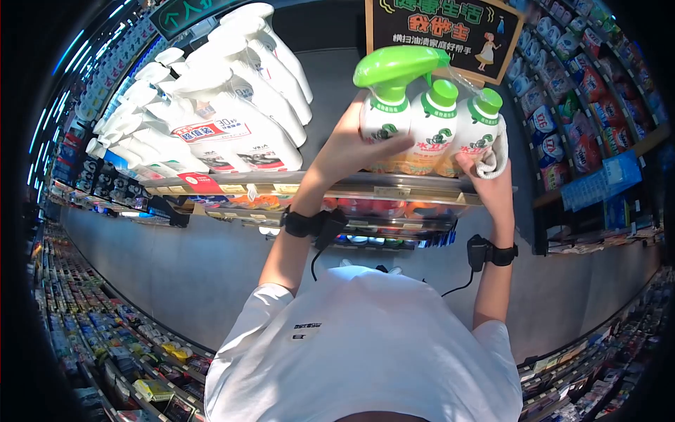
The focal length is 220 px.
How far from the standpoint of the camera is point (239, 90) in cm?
22.7

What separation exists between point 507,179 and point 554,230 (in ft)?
5.584

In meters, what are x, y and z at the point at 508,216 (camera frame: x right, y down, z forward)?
(0.250, 0.000, 0.282)

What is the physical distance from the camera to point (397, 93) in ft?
0.640

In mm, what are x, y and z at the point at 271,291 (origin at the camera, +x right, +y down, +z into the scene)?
(-134, 123, 323)

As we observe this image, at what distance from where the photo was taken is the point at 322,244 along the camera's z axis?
34.7cm

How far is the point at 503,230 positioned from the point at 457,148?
0.518 feet

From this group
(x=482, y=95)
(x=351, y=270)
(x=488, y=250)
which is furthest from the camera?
(x=351, y=270)

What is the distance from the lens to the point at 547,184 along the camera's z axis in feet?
4.108

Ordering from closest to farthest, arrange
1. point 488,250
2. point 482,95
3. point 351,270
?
point 482,95, point 488,250, point 351,270

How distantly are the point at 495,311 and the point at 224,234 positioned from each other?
1.967 metres

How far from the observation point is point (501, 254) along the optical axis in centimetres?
30.6

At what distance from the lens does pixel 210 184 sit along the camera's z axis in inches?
15.74

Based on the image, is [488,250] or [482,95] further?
[488,250]

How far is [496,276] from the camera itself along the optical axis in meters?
0.331

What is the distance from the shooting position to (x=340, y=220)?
1.064ft

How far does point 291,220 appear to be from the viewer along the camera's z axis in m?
0.306

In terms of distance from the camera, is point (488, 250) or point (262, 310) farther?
point (488, 250)

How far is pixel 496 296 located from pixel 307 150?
467 millimetres

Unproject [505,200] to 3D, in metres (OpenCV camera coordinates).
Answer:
(0.236, -0.025, 0.274)

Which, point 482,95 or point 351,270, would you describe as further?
point 351,270

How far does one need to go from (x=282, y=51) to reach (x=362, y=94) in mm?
169

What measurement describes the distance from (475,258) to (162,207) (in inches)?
84.60
